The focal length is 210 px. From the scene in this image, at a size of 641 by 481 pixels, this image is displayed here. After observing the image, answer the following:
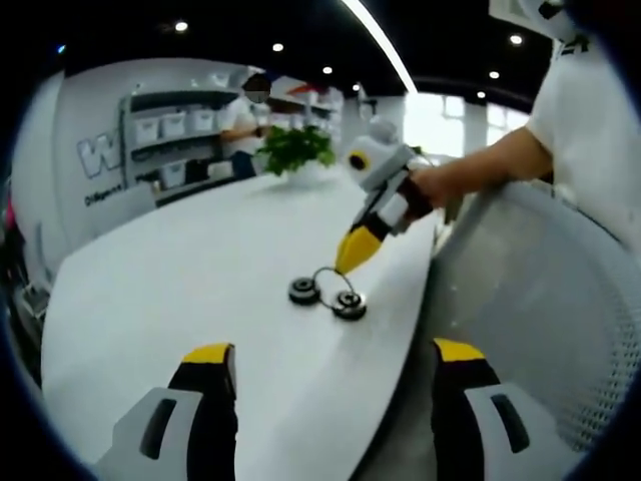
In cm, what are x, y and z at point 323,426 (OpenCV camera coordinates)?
(-0.4, 14.8, 12.9)

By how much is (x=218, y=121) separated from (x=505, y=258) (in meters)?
2.62

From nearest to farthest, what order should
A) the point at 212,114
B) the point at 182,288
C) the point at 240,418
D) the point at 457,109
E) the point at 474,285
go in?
the point at 240,418
the point at 474,285
the point at 182,288
the point at 212,114
the point at 457,109

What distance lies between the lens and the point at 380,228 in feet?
0.67

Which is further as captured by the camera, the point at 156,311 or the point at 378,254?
the point at 378,254

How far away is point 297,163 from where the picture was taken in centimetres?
86.3

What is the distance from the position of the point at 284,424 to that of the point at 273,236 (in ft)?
1.26

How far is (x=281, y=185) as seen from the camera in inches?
40.13

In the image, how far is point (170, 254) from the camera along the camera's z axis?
0.40 metres

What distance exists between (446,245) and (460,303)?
144 mm

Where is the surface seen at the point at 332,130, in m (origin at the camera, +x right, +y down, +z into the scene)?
(0.096, -2.484, 4.096)

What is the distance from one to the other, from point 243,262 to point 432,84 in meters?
5.55

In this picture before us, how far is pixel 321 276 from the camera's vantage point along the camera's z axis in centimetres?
32.8

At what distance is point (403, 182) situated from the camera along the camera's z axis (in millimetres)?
213

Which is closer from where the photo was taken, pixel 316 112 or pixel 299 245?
pixel 299 245

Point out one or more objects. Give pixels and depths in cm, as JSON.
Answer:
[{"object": "wheels", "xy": [349, 306], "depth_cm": 24.0}]

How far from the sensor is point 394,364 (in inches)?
7.23

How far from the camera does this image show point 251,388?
0.522 feet
